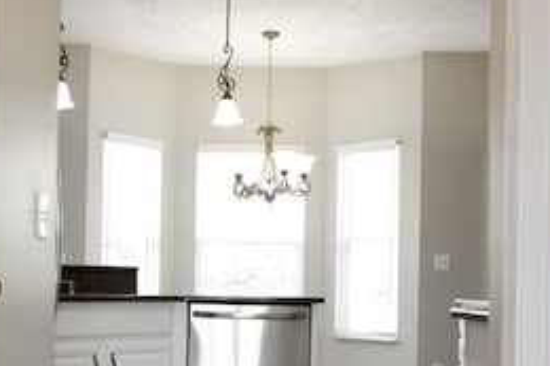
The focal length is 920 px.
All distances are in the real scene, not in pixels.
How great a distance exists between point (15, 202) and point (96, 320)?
2405 mm

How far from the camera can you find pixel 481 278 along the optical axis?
284 inches

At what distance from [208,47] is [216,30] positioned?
1.46 ft

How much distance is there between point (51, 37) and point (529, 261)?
4.83ft

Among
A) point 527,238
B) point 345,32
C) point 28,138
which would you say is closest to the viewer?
point 527,238

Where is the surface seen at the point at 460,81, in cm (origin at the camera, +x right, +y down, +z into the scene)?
(142, -77, 741)

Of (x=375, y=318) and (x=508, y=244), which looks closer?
(x=508, y=244)

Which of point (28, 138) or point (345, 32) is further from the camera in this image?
point (345, 32)

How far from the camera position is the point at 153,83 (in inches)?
302

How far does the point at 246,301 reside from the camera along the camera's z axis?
192 inches

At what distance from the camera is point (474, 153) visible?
737cm

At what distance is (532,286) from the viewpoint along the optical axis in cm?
171

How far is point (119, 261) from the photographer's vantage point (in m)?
7.33

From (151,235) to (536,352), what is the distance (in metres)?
6.07

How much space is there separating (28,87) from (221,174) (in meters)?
5.60

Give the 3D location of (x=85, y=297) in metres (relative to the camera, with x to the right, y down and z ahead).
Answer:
(-0.90, 0.54, 4.30)

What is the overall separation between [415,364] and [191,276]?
1976 millimetres

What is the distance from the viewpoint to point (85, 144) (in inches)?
279

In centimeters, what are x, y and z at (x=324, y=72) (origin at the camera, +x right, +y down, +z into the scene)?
(41, -91, 797)

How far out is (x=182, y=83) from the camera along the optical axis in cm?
785

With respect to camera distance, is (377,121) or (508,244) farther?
(377,121)

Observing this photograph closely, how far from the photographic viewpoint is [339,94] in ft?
25.8

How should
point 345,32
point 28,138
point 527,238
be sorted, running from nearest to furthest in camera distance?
point 527,238
point 28,138
point 345,32
